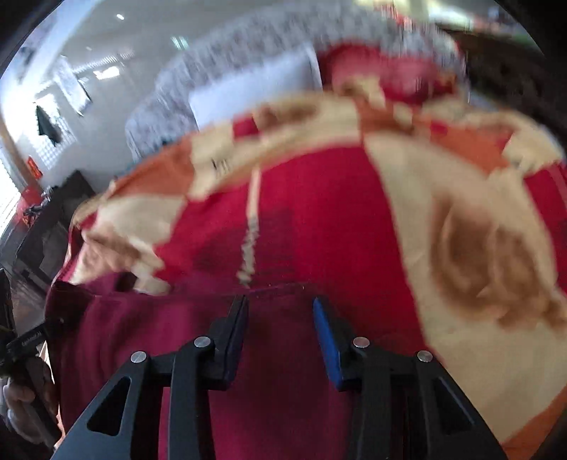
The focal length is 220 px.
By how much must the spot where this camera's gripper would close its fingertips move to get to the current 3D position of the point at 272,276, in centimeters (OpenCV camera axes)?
(-0.6, -1.2, 3.4)

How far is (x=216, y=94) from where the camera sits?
0.504 meters

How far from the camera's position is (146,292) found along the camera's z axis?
17.7 cm

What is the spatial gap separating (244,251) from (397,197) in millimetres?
142

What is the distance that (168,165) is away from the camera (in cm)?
32.5

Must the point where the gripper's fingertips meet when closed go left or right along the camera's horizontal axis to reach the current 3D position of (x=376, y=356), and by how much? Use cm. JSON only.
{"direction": "right", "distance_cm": 3.5}

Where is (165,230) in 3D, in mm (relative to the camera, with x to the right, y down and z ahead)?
(-154, -18, 266)

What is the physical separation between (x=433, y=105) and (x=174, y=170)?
557mm

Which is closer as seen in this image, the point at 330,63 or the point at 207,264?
the point at 207,264

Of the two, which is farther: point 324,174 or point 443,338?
point 324,174

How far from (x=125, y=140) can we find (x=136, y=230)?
1180 mm

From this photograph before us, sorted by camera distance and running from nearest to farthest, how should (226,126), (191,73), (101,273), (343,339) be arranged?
(343,339) < (101,273) < (226,126) < (191,73)

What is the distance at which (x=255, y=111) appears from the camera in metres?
0.274

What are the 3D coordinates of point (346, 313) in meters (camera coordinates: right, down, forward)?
(0.043, 0.044, 0.129)

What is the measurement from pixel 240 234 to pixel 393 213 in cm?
14.0

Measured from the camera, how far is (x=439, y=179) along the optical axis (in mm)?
163

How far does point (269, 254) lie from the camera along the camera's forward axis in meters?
0.176

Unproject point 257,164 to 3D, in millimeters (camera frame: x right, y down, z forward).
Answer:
(-27, -99, 255)

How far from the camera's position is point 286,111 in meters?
0.262

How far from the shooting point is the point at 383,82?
1.245ft

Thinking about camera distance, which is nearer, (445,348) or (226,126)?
(445,348)

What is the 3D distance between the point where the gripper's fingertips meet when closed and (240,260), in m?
0.071

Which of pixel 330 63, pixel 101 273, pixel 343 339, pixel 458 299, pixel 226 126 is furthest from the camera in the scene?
pixel 330 63

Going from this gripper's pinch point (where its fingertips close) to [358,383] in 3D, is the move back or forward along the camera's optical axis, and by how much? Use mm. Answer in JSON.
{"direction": "back", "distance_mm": 66}

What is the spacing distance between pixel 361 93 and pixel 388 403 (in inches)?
22.66

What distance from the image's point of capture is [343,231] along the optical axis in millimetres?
160

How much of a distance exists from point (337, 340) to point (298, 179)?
15.8cm
